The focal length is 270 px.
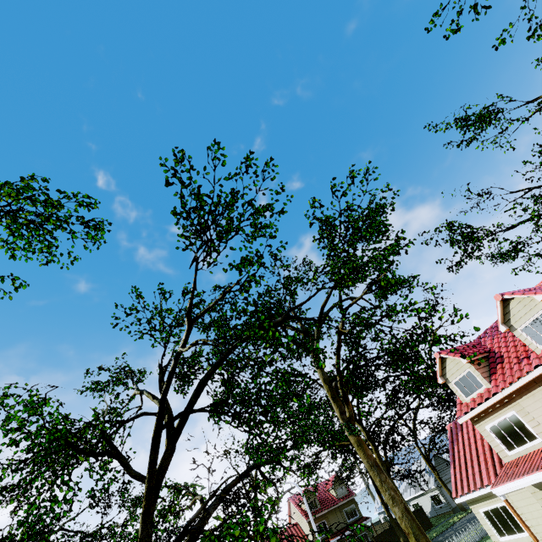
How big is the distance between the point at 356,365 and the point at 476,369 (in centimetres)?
1323

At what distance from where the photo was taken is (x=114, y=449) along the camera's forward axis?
25.3 feet

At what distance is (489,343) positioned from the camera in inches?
640

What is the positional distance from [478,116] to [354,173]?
52.5 ft

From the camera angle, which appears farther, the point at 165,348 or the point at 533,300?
the point at 533,300

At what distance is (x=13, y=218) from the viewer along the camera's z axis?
12812 millimetres

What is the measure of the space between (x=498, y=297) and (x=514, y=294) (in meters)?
0.63

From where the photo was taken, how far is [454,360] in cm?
1571

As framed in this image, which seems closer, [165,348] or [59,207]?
[165,348]

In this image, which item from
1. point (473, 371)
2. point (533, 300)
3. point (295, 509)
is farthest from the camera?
point (295, 509)

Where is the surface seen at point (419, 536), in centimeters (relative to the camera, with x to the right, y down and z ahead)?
(907, 1620, 1653)

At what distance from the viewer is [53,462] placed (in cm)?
689

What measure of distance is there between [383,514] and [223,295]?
63.5 metres

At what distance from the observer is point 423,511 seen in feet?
118

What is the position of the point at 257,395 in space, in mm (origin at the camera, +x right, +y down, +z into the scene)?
(-417, 3731, 8094)

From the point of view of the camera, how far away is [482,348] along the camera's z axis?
1605 cm

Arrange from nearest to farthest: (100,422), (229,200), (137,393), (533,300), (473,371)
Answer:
1. (229,200)
2. (100,422)
3. (137,393)
4. (533,300)
5. (473,371)

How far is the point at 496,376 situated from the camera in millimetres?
14109

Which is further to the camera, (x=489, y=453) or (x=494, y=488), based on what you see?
(x=489, y=453)

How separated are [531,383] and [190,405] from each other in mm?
15187

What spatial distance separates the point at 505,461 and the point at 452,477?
17.2 ft

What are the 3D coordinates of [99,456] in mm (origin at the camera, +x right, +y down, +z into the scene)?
(-4494, 4849, 7102)

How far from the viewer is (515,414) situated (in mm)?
13227
